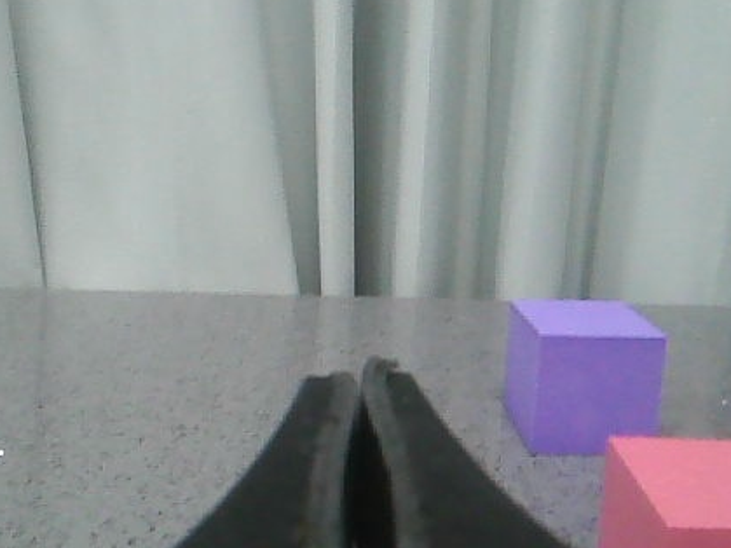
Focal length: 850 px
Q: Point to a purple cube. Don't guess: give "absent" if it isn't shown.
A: 585,374
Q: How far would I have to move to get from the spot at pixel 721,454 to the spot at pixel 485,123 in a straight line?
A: 446 millimetres
